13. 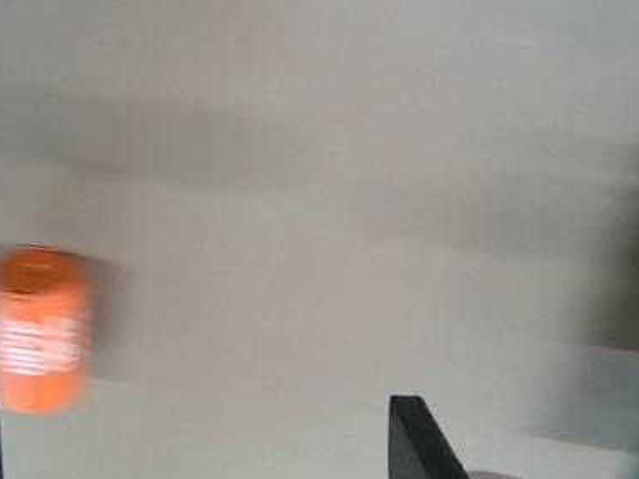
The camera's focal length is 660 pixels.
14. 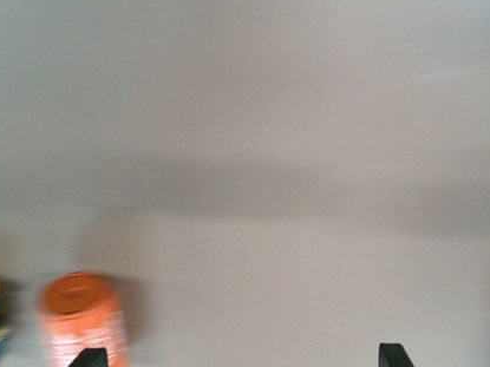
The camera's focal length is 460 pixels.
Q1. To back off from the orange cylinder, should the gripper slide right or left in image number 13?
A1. Right.

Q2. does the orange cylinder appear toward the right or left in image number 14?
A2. Left.

